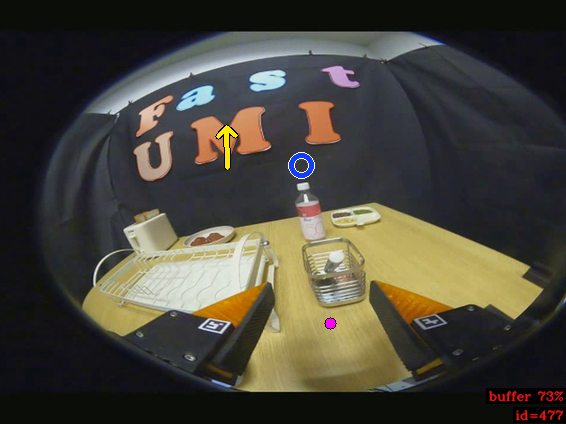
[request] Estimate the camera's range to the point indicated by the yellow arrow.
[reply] approx. 746 mm
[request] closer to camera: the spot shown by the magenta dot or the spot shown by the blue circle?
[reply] the spot shown by the magenta dot
